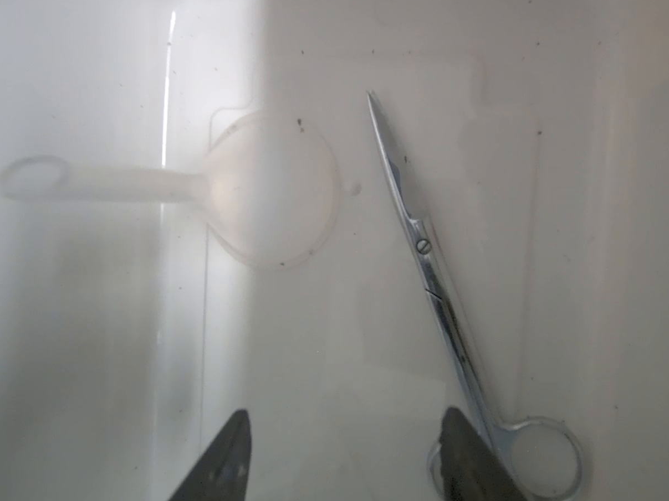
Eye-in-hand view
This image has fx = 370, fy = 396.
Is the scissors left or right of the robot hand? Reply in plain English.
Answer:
With the gripper as reference, the scissors sit to the right.
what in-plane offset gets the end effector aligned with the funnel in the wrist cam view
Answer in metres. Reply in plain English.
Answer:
To aim the arm at the funnel, jog it 0.03 metres to the left and 0.03 metres up.
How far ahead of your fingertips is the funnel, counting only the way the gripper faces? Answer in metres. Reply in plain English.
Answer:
The forward offset of the funnel from the gripper's fingertips along the gripper's pointing direction is 0.09 metres.
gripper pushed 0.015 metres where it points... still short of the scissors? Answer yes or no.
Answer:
yes
